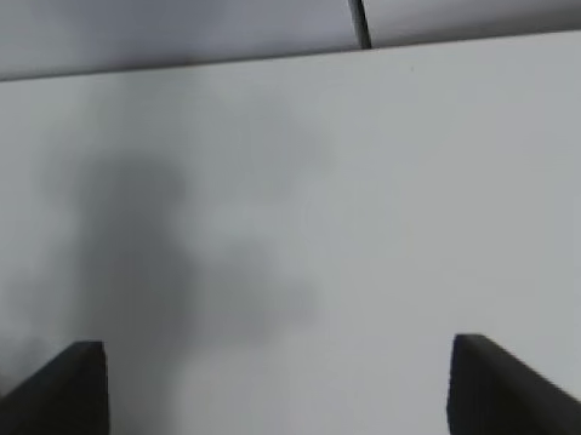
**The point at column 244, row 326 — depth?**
40.2 centimetres

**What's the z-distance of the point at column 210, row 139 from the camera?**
43.8 centimetres

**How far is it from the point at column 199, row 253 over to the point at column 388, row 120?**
15.9 centimetres

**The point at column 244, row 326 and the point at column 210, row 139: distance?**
13.7 centimetres

